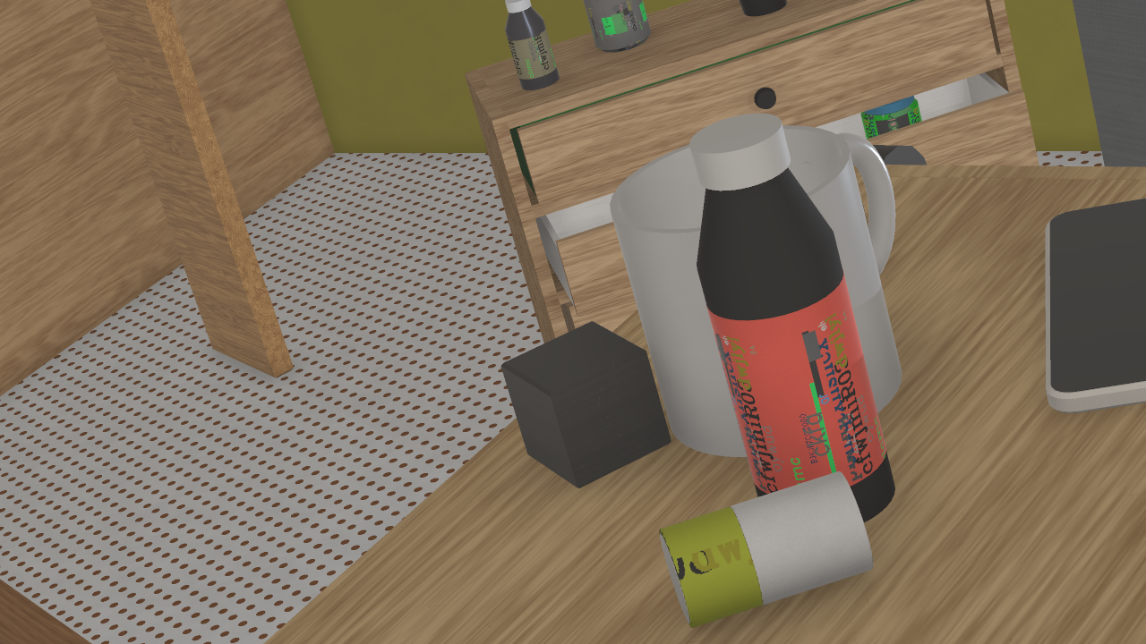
sensor-to-pixel x=1139, y=112 distance	127.9 inches
the bottle near x=784, y=318 z distance from camera	33.8 inches
distance camera to pixel x=746, y=312	33.9 inches
larger camera distance the block near x=586, y=403 or pixel x=142, y=49	pixel x=142, y=49
depth of the battery near x=766, y=548	33.2 inches
